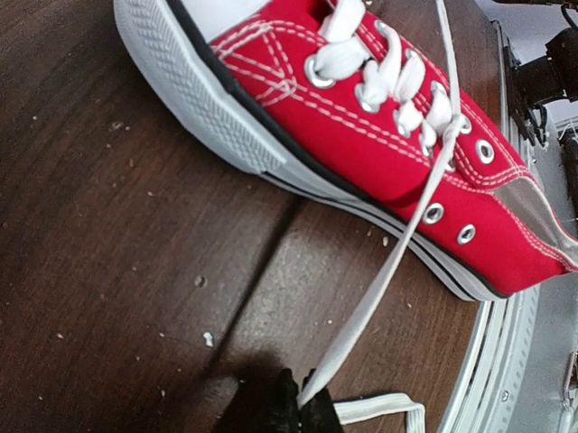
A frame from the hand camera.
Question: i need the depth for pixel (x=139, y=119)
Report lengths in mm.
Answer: I'd estimate 88mm.

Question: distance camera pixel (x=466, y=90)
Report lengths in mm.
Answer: Approximately 223mm.

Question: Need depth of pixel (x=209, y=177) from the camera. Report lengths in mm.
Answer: Somewhere near 98mm.

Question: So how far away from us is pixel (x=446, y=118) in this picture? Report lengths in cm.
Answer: Estimated at 9.6cm.

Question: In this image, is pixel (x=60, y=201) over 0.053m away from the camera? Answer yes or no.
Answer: Yes.

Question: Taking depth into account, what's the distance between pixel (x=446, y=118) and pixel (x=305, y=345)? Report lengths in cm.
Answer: Approximately 9.8cm.

